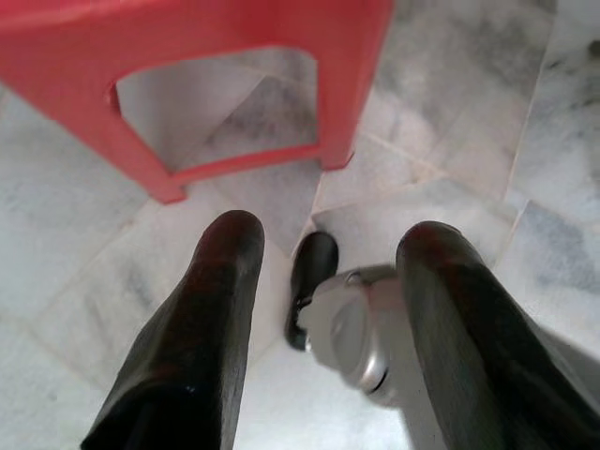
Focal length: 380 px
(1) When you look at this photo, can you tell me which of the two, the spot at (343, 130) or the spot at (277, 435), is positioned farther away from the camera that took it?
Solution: The spot at (277, 435).
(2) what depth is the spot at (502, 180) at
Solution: Its depth is about 66.6 cm.
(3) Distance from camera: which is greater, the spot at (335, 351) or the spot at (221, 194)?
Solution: Probably the spot at (221, 194).
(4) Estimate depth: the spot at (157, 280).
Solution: Estimated at 63.7 cm.
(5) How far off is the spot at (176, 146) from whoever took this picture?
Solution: Somewhere near 64.4 cm.
